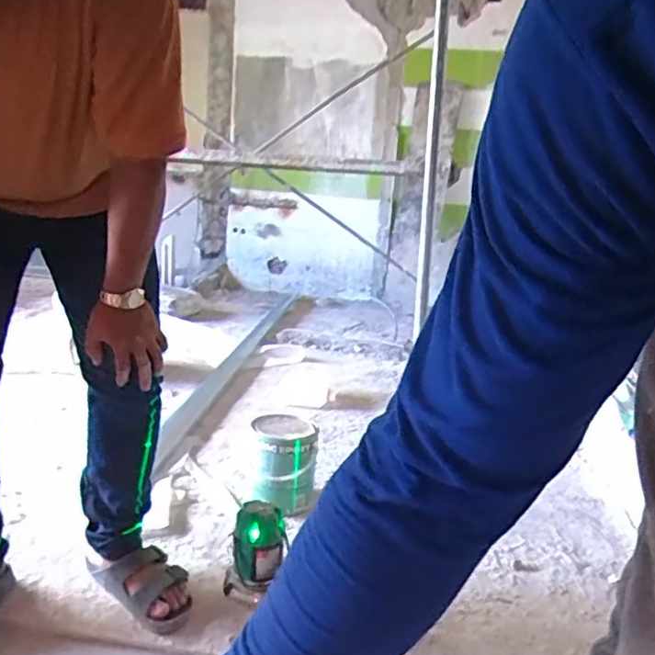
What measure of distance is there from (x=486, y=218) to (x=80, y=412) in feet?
5.933

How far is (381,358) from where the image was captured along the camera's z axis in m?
2.785

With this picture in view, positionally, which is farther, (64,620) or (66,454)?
(66,454)

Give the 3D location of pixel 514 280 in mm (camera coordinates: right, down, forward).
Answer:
(80, -20, 261)

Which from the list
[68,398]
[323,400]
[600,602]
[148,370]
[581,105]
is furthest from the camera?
[323,400]

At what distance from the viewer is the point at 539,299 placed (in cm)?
25.7

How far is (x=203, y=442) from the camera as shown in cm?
175.7

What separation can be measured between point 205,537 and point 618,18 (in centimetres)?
129.0

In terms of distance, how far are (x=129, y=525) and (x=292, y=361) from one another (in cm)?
158.3

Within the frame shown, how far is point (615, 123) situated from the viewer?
0.208 meters

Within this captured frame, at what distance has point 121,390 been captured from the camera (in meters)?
1.009

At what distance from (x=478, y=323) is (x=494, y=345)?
1.3 cm

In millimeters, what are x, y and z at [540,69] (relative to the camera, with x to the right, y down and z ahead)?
(78, -95, 224)

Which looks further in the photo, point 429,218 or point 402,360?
point 402,360

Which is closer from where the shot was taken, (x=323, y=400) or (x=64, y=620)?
(x=64, y=620)

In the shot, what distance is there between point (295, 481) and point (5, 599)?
1.959 ft

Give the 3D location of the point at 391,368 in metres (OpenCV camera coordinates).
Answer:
(0.273, 0.176, 2.595)

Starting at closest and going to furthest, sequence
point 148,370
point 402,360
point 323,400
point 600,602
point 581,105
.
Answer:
point 581,105
point 148,370
point 600,602
point 323,400
point 402,360

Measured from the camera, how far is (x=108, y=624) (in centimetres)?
103.7

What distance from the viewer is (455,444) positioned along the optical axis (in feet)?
1.014

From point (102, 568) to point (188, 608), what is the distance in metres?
0.184

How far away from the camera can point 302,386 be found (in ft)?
7.661

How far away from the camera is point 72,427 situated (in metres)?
1.730
